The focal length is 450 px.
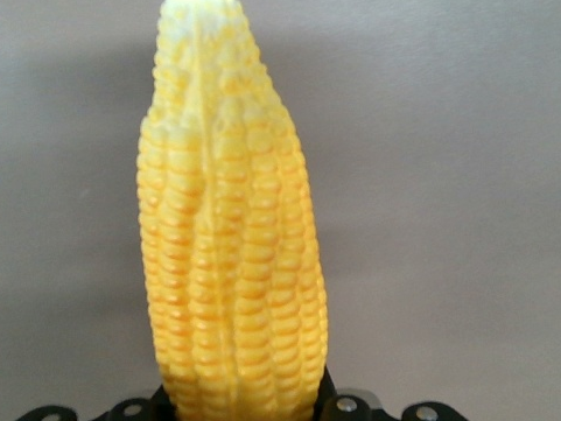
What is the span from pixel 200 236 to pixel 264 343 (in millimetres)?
30

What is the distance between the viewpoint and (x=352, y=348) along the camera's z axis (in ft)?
0.906

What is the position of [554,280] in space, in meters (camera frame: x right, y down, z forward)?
(0.156, 0.040, 0.254)

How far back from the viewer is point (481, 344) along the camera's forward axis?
0.272 meters

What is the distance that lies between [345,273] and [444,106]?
0.343 ft

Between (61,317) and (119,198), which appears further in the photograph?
(61,317)

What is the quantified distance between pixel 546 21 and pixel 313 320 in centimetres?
18.8

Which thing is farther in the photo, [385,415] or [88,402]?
[88,402]

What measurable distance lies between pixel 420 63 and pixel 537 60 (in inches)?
2.20

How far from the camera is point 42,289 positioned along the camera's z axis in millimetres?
273

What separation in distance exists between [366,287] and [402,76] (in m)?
0.118

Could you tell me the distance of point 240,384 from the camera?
4.42 inches

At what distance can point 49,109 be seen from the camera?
0.767 ft

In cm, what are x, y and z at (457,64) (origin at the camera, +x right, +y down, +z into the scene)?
(8.6, -7.1, 21.5)

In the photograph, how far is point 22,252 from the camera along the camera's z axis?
26.5 centimetres

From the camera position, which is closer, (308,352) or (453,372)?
(308,352)

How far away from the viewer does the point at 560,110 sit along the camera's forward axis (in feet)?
0.724

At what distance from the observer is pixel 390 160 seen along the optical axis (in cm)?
23.3

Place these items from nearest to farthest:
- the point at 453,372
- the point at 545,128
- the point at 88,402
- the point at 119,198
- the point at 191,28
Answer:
the point at 191,28
the point at 545,128
the point at 119,198
the point at 453,372
the point at 88,402

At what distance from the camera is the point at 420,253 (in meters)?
0.251

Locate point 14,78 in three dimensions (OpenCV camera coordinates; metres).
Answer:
(-0.136, -0.067, 0.229)

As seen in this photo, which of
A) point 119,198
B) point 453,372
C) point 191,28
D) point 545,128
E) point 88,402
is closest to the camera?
point 191,28

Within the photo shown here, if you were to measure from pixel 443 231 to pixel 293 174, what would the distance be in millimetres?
166
